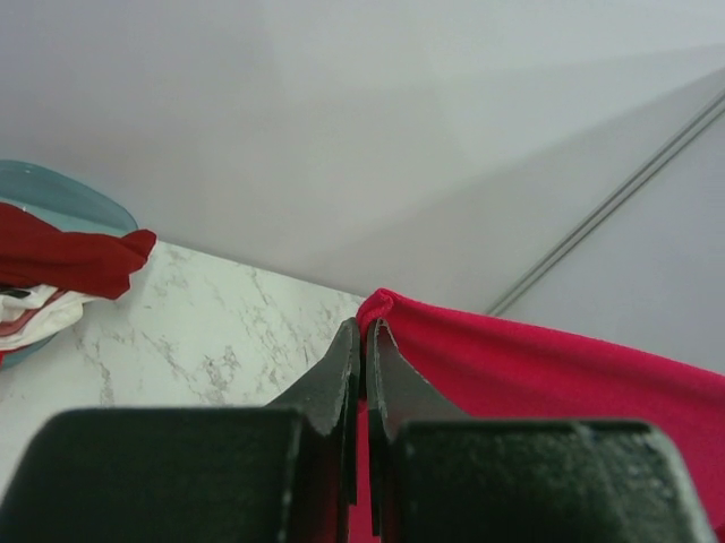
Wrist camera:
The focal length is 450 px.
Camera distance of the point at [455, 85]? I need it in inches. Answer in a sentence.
From the lens, the point at [455, 85] is about 29.9 inches away.
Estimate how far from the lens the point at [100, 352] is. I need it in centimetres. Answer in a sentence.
The estimated depth of the point at [100, 352] from the camera is 65.0 centimetres.
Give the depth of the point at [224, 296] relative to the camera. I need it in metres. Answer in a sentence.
Relative to the camera, the point at [224, 296] sits at a depth of 0.856 metres.
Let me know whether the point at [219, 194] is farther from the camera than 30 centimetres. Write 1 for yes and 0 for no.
1
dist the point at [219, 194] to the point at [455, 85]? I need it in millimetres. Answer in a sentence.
The distance of the point at [219, 194] from the point at [455, 85] is about 467 millimetres.
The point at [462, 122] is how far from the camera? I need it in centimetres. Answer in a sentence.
The distance between the lens and the point at [462, 122] is 81.5 centimetres.
